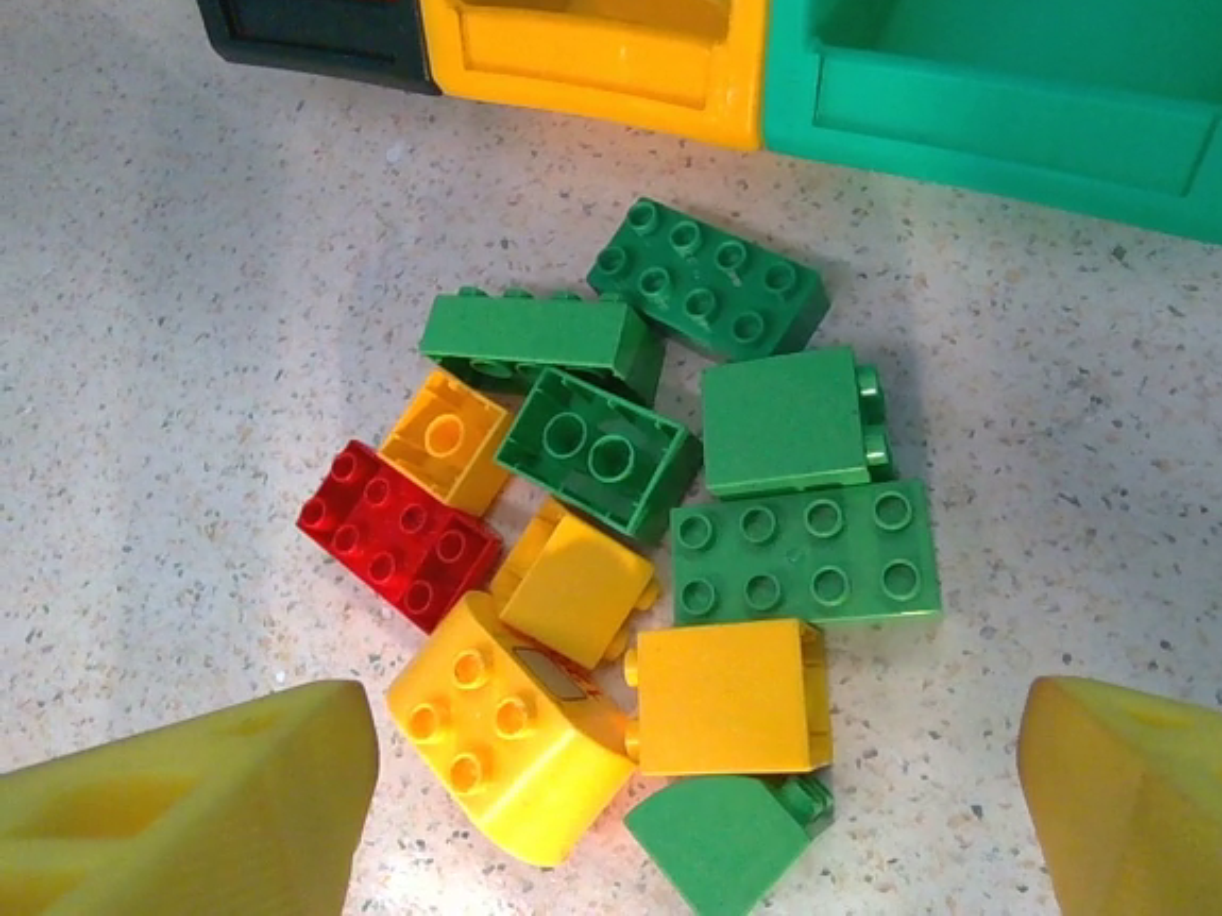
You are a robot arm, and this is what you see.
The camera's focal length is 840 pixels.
the on-screen vertical direction for getting the red lego at (421,553) to the yellow bin at (630,43) is up
With the yellow bin at (630,43) as the reference, the green container at (1116,56) lies to the right in the picture.
If the green container at (1116,56) were picked up and set down at the red lego at (421,553), it would have traveled across the image to the left.
Sliding the green container at (1116,56) over to the red lego at (421,553) would move it in the image in this vertical direction: down.
